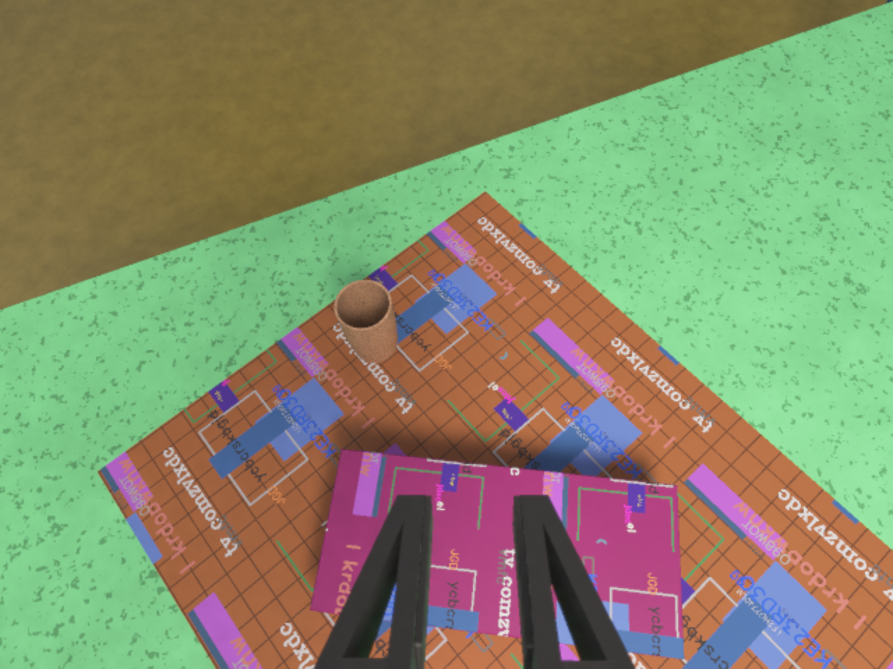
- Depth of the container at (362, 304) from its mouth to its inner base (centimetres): 6
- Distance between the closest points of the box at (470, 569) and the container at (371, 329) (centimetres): 8
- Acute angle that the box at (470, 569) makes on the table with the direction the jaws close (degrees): 6
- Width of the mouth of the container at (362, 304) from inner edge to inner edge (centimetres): 4
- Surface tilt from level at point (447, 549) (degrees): 0
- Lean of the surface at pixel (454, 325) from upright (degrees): 90
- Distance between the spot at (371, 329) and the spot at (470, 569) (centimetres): 18
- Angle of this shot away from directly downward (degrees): 26
